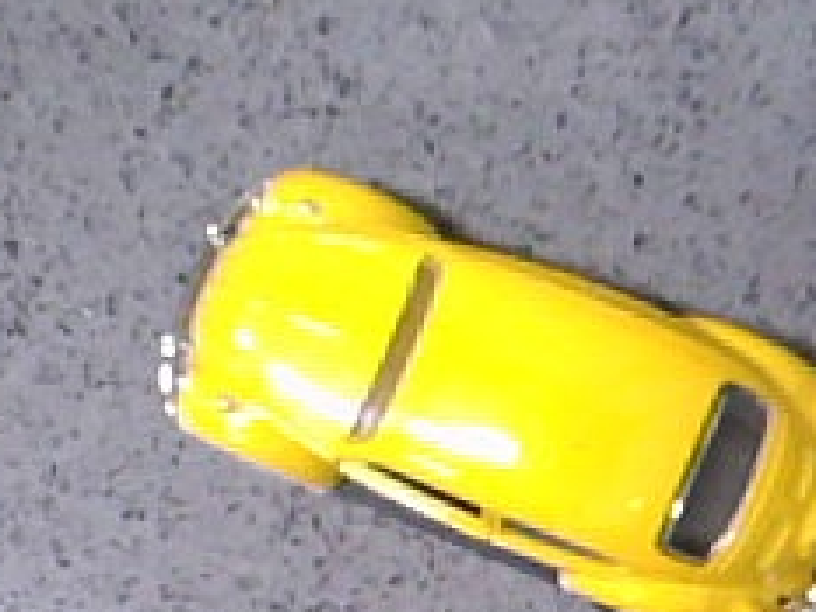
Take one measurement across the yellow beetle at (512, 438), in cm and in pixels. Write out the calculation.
Physical size ≈ 4.2 cm
Opposite edges: (473, 538), (577, 278)
Apparent size = √((577 - 473)² + (538 - 278)²) = 280 px
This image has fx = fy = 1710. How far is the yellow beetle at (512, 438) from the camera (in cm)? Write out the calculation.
Distance = focal length × physical size / apparent size = 1710 × 4.2 / 280 = 25.6 cm
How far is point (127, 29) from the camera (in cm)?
30.2
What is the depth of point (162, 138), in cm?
29.9
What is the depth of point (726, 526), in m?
0.25
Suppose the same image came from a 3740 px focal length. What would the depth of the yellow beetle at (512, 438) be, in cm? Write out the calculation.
Distance = focal length × physical size / apparent size = 3740 × 4.2 / 280 = 56.1 cm
